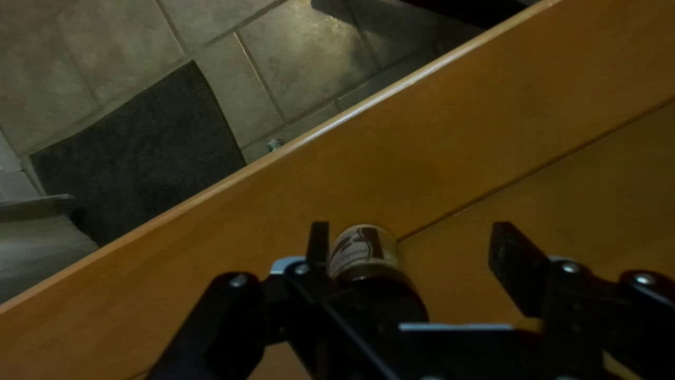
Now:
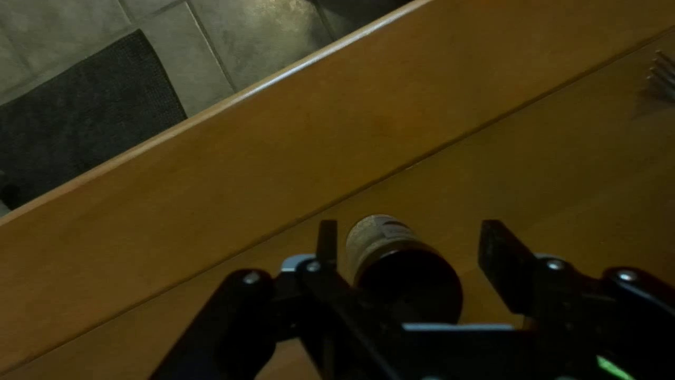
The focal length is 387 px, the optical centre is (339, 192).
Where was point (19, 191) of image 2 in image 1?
[86, 214]
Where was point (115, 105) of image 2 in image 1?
[170, 132]
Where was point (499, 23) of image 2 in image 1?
[549, 65]
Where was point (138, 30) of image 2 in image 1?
[191, 61]
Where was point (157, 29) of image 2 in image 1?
[209, 59]
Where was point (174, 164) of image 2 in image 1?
[230, 212]
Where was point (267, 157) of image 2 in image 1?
[316, 204]
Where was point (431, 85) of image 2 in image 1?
[479, 130]
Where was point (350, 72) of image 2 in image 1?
[397, 121]
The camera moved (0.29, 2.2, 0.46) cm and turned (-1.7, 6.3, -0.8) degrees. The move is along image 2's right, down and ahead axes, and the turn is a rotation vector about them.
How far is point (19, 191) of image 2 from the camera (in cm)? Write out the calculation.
In image 1: (86, 214)
Lens distortion: small
Corrected for the turn = (86, 214) rotated by (1.7, -6.3, 0.8) degrees = (20, 200)
Parallax in y = 200 - 191 = 9 px, too small to triangulate
Depth ≈ 108.4 cm
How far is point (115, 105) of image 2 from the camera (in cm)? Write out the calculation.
In image 1: (170, 132)
Lens distortion: small
Corrected for the turn = (170, 132) rotated by (1.7, -6.3, 0.8) degrees = (116, 114)
Parallax in y = 114 - 105 = 9 px, too small to triangulate
Depth ≈ 107.3 cm
